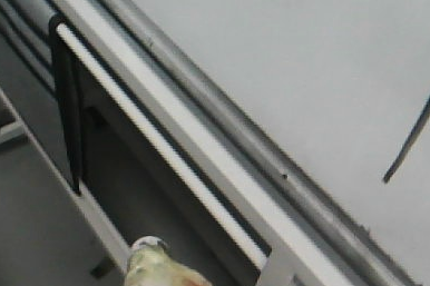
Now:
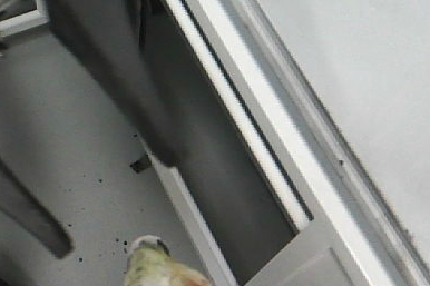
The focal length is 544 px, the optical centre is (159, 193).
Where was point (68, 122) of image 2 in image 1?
[20, 237]
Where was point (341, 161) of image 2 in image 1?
[284, 175]
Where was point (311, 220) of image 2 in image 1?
[269, 254]
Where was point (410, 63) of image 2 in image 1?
[325, 51]
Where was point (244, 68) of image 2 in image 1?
[178, 116]
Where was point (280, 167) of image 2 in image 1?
[230, 210]
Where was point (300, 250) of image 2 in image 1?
out of view
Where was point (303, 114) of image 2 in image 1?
[240, 139]
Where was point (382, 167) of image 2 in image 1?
[323, 167]
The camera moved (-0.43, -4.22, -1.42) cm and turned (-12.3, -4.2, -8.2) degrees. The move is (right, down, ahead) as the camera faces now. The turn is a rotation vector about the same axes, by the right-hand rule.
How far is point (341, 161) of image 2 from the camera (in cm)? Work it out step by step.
Match in image 1: (284, 175)
Lens distortion: small
Corrected for the turn = (284, 175) rotated by (12.3, 4.2, 8.2) degrees = (341, 76)
Disparity in y = 76 − 161 = -85 px
Pixels from centre = 76 − 193 = -117 px
Depth = (focal length × move down − pixels from centre × move ahead) / disparity = (544 × (-4.22) − (-117) × (-1.42)) / (-85) = (-2295.68 − 166.14) / (-85) = -2461.82 / (-85) = 29.0 cm
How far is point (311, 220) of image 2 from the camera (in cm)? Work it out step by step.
Match in image 1: (269, 254)
Lens distortion: small
Corrected for the turn = (269, 254) rotated by (12.3, 4.2, 8.2) degrees = (309, 155)
Disparity in y = 155 − 220 = -65 px
Pixels from centre = 155 − 193 = -38 px
Depth = (focal length × move down − pixels from centre × move ahead) / disparity = (544 × (-4.22) − (-38) × (-1.42)) / (-65) = (-2295.68 − 53.96) / (-65) = -2349.64 / (-65) = 36.1 cm
